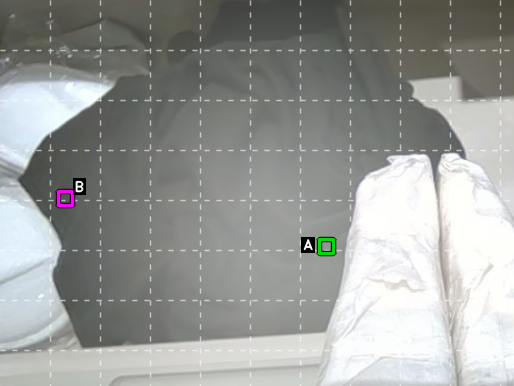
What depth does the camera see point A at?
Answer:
356 mm.
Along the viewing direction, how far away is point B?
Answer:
443 mm.
